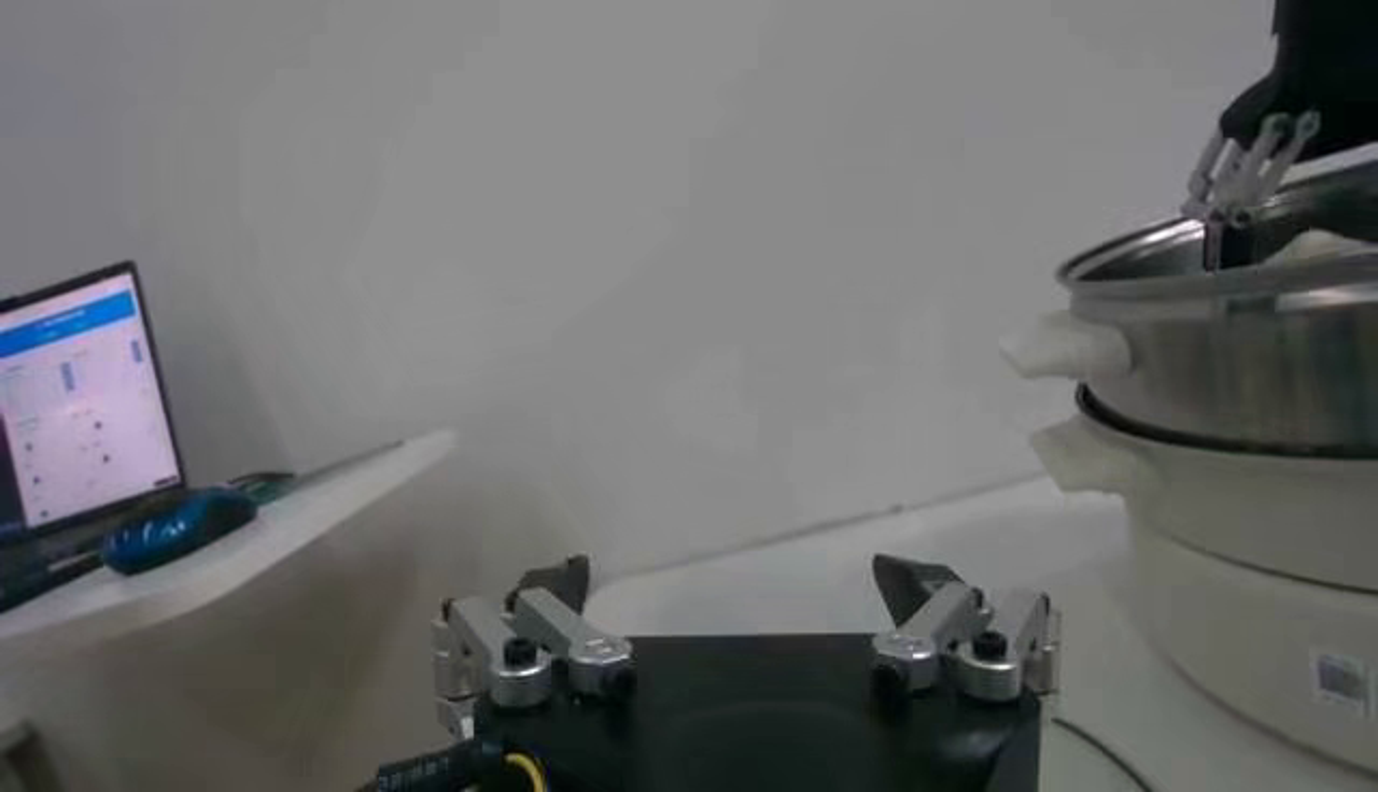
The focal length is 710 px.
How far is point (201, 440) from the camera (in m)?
0.773
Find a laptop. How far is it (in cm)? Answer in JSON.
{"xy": [89, 442], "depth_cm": 68.3}
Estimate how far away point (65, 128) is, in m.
0.720
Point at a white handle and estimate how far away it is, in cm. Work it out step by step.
Location: (1069, 347)
Edges: (1000, 342), (1129, 347)
Span in pixels = sqrt((1129 - 1000)**2 + (347 - 342)**2) = 129 px
True span ~ 6.5 cm
Depth = focal length * true span / span in pixels = 710 * 6.5 / 129 = 35.8 cm
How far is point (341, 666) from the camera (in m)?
0.808
